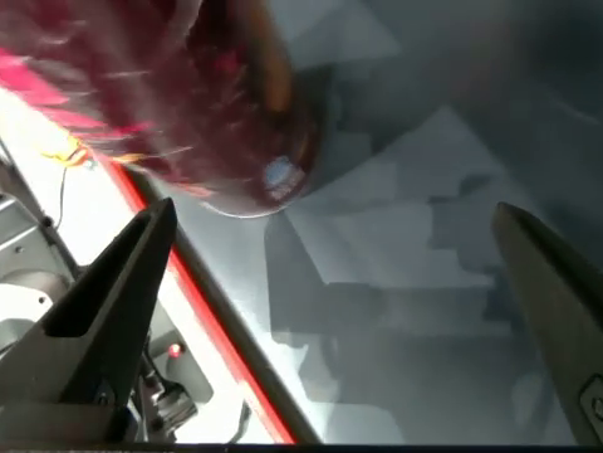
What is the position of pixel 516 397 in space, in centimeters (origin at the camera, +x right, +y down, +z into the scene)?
(9.6, 7.6, 18.0)

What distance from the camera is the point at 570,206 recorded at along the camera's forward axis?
192 mm

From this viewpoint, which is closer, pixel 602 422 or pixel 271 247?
pixel 602 422

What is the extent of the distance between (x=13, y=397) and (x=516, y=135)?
0.215 metres

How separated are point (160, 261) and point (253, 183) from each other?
5.5 centimetres

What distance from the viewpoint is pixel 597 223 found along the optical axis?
189 millimetres

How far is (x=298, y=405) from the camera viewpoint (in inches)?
7.42

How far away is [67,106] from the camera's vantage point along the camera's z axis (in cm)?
8.2

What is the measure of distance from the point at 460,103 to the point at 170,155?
0.508ft

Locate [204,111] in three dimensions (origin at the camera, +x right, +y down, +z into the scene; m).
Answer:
(-0.024, -0.028, 0.101)

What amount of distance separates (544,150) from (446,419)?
135 mm

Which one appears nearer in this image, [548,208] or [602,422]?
[602,422]

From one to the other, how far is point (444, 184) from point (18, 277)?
1.217 feet

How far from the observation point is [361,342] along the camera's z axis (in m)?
0.190

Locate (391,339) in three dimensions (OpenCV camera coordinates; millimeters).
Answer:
(41, 52, 189)

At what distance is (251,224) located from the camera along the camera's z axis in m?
0.206

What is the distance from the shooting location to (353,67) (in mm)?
215

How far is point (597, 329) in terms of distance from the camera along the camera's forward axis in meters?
0.076

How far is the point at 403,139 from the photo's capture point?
0.674 feet

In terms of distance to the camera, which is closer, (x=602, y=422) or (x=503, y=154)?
(x=602, y=422)

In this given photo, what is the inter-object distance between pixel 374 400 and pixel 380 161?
0.113 m
